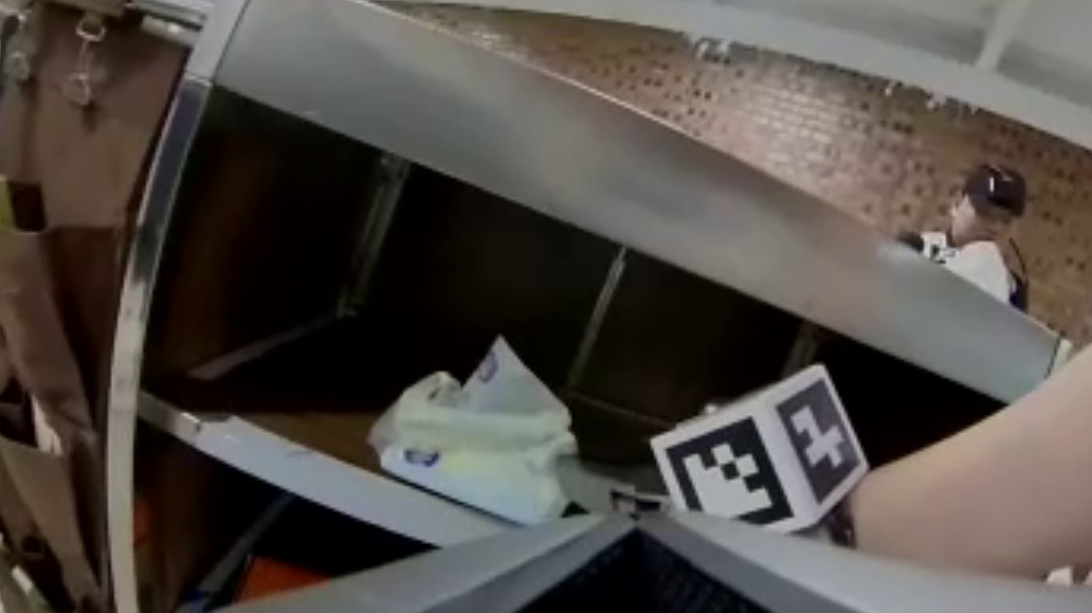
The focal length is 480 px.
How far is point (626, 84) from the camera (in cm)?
269.4
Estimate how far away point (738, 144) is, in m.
2.429
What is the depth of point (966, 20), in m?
1.897
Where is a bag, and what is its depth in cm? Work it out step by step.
Pixel: (468, 439)
Edge pixels: (440, 492), (548, 389)
Size in pixels = sqrt((548 - 440)**2 + (492 - 389)**2) = 149 px
Physical size ~ 11.0 cm
Distance = focal length * physical size / size in pixels = 480 * 11.0 / 149 = 35.4 cm
